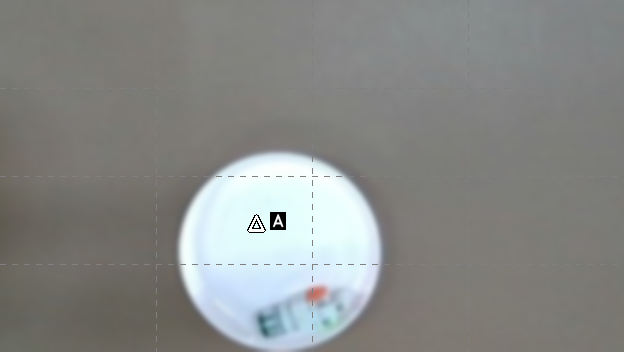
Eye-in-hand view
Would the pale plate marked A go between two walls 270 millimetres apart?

yep

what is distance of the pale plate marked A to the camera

Its depth is about 665 millimetres.

